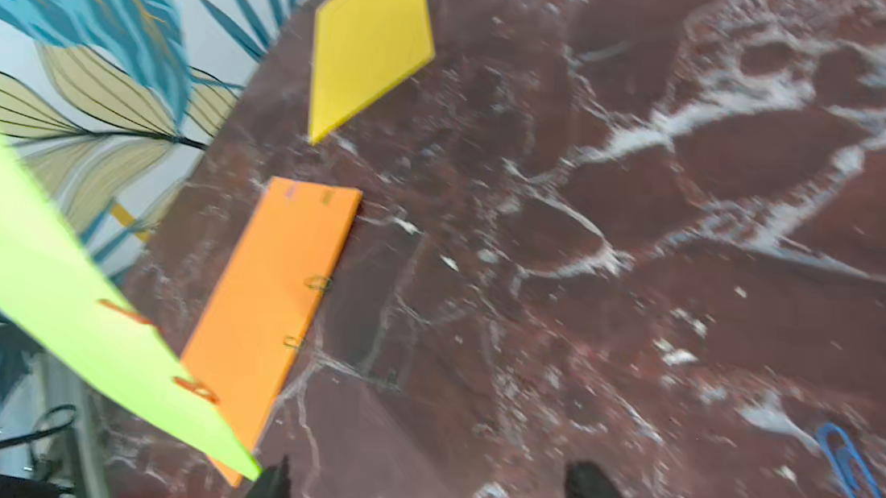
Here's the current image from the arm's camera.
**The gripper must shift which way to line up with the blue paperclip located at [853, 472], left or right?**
right

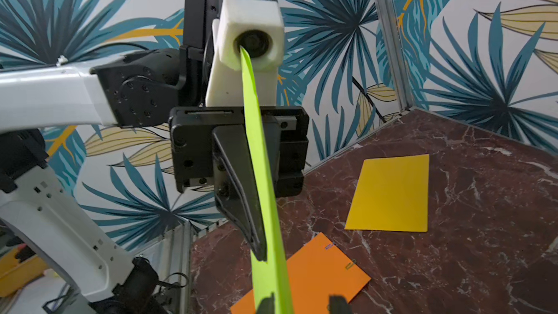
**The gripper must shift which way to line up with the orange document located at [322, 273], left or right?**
right

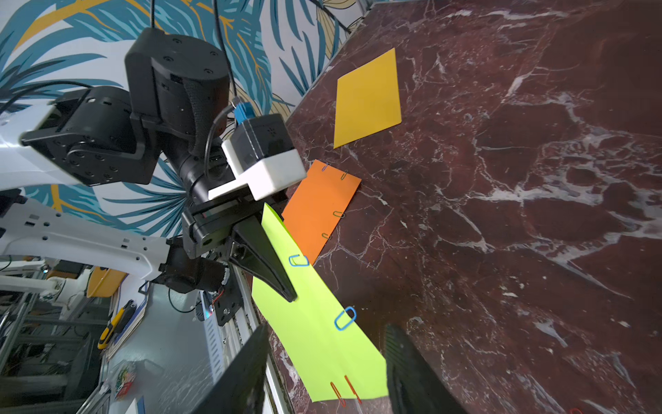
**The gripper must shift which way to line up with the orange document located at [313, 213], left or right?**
left

